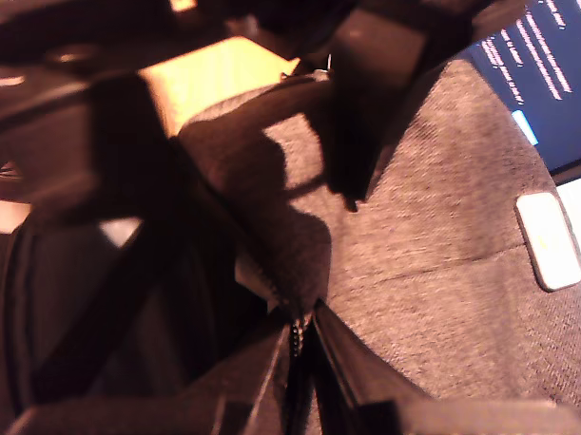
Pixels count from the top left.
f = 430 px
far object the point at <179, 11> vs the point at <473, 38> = point at <473, 38>
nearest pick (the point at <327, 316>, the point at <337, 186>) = point at <327, 316>
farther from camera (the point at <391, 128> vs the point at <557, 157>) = point at <557, 157>
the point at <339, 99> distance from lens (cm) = 15.9
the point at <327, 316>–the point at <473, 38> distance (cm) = 8.4
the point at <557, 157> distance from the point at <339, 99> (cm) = 49.0
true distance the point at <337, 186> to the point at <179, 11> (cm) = 10.0
